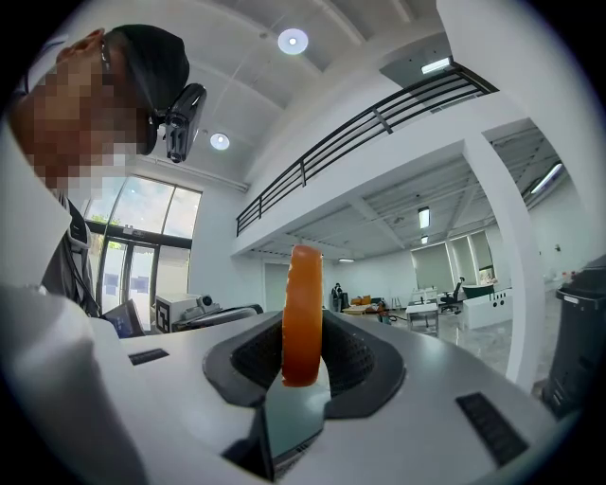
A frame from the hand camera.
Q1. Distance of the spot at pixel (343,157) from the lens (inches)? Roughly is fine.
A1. 77 inches

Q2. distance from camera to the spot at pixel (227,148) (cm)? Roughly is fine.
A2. 415 centimetres

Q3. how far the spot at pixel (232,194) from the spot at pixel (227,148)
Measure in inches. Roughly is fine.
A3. 66 inches

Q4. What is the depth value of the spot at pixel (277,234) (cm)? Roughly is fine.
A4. 272 centimetres

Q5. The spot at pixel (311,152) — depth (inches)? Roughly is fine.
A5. 94 inches

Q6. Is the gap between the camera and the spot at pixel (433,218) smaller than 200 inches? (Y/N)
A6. Y

